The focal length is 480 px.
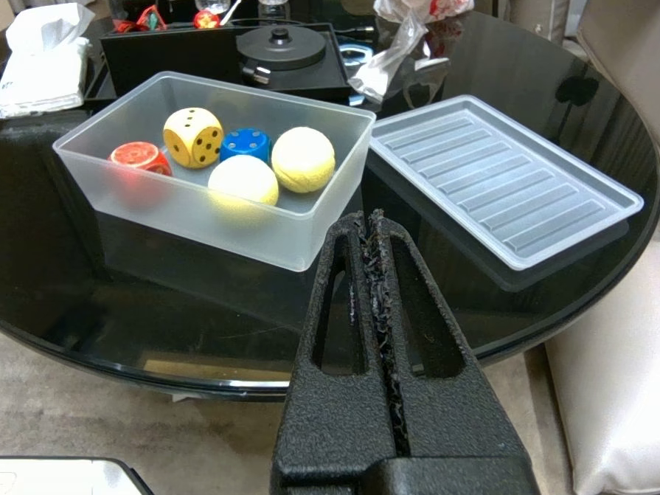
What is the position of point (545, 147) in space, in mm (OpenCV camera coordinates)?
(237, -111, 545)

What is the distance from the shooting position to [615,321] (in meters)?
0.755

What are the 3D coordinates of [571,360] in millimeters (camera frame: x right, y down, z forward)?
(367, 172, 752)

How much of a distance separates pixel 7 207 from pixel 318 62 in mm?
452

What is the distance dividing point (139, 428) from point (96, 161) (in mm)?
489

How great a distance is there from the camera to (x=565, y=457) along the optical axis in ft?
2.398

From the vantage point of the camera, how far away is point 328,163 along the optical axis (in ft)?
1.516

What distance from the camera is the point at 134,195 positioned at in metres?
0.425

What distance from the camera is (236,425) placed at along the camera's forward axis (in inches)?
29.38

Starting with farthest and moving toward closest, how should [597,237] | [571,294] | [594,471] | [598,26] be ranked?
[598,26]
[594,471]
[597,237]
[571,294]

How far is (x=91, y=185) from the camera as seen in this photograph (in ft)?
1.457

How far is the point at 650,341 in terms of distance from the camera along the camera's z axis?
72.0cm

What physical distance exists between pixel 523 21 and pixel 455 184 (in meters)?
1.272

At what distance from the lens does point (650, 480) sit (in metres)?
0.632

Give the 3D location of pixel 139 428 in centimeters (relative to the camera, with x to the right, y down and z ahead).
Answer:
(-29.4, 27.7, 73.9)

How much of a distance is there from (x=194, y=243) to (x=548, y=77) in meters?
0.560

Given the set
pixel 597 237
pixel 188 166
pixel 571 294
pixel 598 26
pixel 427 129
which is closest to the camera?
pixel 571 294

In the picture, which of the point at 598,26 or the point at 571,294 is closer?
the point at 571,294

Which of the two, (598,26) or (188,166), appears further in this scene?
(598,26)

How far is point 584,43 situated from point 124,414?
4.934 ft

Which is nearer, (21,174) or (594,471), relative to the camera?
(21,174)

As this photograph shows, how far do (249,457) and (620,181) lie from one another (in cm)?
60.3

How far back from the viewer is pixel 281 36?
724 millimetres
